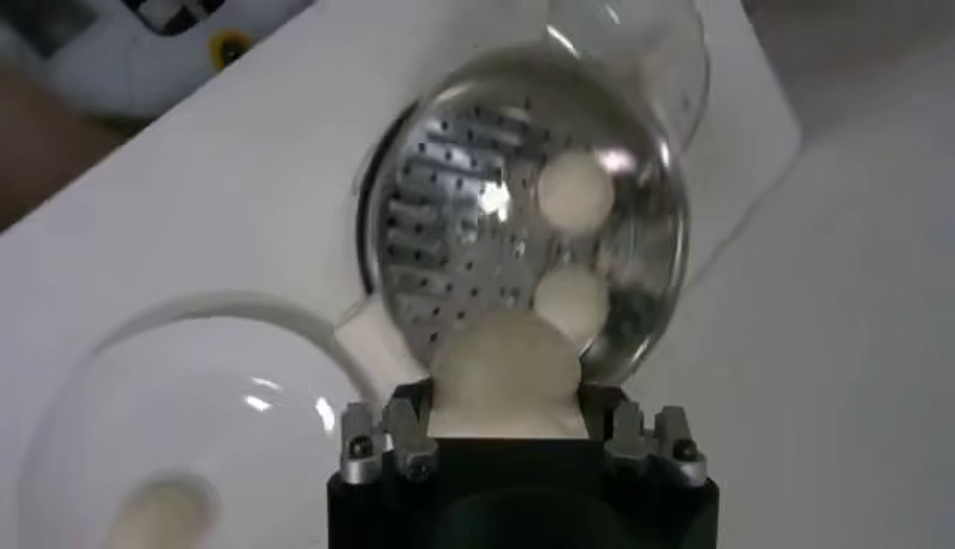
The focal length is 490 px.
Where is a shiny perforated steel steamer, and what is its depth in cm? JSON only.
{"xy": [458, 245], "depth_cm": 44.1}
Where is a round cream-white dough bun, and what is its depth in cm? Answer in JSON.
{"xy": [575, 184], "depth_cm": 46.5}
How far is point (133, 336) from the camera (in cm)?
44.8
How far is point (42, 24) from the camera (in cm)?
80.8
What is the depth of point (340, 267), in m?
0.542
